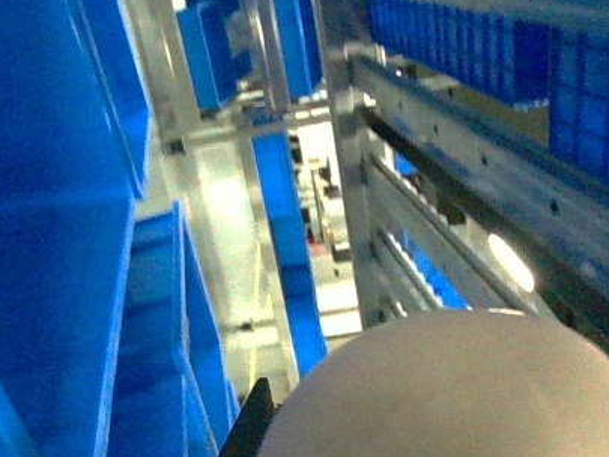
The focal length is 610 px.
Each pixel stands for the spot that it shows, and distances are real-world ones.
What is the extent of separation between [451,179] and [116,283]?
390mm

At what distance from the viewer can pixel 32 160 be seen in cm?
55.6

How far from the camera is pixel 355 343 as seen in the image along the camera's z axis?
0.296 ft

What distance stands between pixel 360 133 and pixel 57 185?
1.766 feet

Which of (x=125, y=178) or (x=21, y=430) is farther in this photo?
(x=125, y=178)

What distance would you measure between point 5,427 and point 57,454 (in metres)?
0.104

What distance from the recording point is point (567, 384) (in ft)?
0.250

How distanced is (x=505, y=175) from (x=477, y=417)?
1.770 feet

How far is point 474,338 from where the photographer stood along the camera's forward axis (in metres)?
0.082

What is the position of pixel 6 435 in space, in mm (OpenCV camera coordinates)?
(-103, 72, 199)

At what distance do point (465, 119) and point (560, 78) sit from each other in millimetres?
152

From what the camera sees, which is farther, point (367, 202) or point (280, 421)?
point (367, 202)

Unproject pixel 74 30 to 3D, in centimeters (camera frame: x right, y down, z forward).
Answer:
(-19.8, -17.1, 51.6)

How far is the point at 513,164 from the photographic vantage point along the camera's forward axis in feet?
1.858

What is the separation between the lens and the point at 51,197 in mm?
575

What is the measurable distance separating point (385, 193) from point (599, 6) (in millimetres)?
609

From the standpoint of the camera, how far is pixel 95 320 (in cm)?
40.1

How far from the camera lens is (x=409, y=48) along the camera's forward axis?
849 mm

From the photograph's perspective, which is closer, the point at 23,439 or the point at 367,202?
the point at 23,439

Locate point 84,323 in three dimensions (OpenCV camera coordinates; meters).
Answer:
(-0.150, 0.065, 0.400)

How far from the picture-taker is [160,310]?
813 millimetres

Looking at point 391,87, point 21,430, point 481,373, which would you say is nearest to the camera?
point 481,373

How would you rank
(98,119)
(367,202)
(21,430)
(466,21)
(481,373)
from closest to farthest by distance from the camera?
(481,373), (21,430), (98,119), (466,21), (367,202)
